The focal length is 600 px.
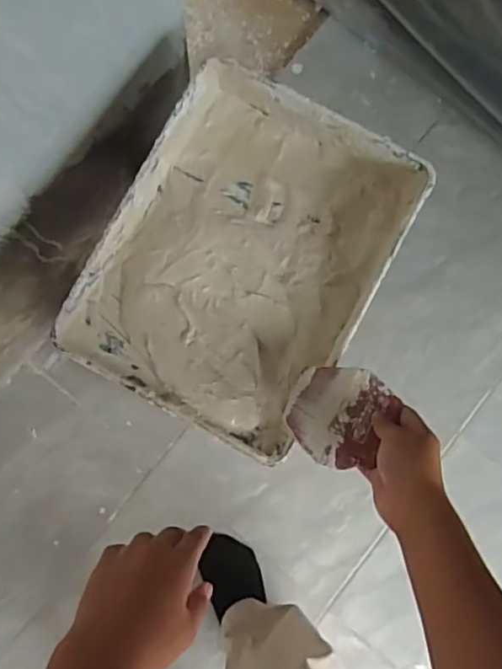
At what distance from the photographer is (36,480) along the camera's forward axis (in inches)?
43.16

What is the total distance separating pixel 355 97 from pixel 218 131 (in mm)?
578

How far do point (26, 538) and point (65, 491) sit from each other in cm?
10.4

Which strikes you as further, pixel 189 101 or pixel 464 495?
pixel 464 495

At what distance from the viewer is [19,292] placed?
0.857m

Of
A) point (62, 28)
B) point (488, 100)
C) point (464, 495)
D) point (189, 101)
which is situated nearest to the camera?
point (62, 28)

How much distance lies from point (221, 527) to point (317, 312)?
0.577 metres

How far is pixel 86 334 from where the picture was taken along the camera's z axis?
2.072 ft

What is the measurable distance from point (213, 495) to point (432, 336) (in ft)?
1.620

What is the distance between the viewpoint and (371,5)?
97.0 cm

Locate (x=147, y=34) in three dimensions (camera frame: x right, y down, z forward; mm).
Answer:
(-111, -321, 635)

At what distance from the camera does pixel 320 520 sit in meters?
1.081

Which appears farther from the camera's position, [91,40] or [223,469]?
[223,469]

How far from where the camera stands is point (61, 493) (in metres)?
1.100

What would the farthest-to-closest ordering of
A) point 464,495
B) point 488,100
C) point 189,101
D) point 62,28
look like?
point 464,495 → point 488,100 → point 189,101 → point 62,28

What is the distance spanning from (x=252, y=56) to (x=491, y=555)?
1038 millimetres

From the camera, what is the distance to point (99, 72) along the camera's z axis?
2.007 feet

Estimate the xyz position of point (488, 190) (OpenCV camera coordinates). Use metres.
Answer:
(0.448, -0.271, 1.123)

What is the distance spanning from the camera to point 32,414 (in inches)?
43.00

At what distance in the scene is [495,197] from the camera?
1.127m

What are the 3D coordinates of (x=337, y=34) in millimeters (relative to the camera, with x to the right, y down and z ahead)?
(166, -575, 1132)

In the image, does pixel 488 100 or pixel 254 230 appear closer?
pixel 254 230

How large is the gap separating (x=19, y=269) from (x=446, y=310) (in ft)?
2.421
